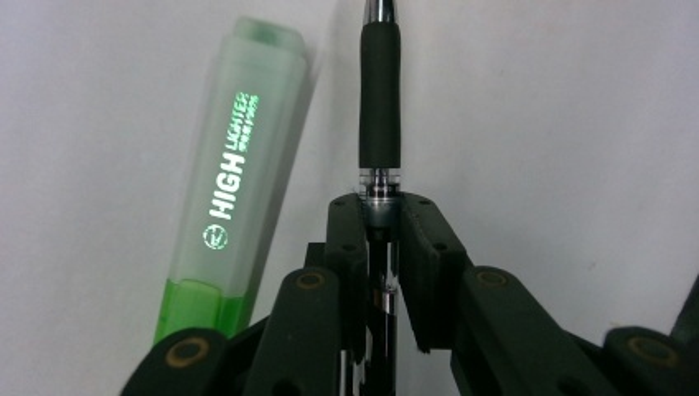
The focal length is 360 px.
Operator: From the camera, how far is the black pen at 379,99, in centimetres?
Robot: Roughly 8.4 centimetres from the viewpoint.
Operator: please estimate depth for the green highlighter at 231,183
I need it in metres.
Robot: Somewhere near 0.104 metres.
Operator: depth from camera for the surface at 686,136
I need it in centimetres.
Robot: The camera is 11.6 centimetres from the surface at 686,136.
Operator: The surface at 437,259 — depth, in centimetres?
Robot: About 7.1 centimetres from the camera.
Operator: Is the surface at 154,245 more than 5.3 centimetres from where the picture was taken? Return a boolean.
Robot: true
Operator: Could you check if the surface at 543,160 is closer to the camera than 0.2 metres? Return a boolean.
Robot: true
